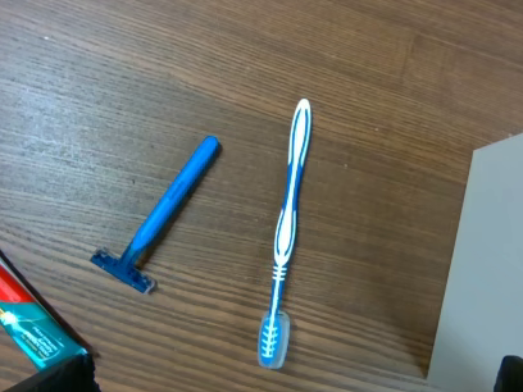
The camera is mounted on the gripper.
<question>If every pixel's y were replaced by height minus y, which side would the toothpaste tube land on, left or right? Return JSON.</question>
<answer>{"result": "left"}</answer>
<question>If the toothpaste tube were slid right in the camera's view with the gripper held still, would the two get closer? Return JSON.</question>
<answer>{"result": "yes"}</answer>
